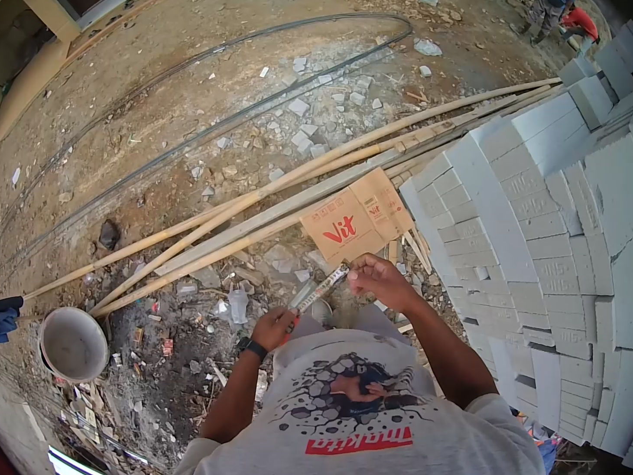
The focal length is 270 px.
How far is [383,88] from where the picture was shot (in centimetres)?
173.7

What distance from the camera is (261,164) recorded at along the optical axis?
5.581 feet

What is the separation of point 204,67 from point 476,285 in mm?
2524

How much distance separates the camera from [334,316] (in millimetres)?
1365

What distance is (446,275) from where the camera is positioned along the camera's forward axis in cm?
142.5

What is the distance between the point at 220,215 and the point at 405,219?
3.695ft

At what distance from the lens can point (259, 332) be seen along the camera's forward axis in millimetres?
547

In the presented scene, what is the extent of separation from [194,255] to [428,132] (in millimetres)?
1671

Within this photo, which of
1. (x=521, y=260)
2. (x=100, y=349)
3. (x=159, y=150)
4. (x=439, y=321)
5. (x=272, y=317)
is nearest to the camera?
(x=439, y=321)

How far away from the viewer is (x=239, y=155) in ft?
5.653

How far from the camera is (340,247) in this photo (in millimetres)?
1533

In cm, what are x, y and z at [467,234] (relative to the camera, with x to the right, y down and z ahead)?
(67.3, -1.2, 105.0)

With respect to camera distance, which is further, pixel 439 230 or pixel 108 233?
pixel 108 233

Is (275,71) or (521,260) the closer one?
(521,260)

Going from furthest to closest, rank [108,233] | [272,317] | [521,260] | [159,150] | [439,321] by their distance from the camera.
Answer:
1. [159,150]
2. [108,233]
3. [521,260]
4. [272,317]
5. [439,321]

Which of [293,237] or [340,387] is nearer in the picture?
[340,387]

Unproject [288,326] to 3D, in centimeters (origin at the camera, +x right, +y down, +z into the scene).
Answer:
(-6.0, 19.9, 57.0)

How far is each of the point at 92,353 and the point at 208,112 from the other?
190.4cm

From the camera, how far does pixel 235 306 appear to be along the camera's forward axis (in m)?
1.360

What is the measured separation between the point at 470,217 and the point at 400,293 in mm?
771

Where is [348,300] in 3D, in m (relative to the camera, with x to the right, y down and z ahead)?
(0.177, 0.345, 1.439)

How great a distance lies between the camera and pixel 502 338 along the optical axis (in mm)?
1075

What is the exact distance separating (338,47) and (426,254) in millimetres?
1749
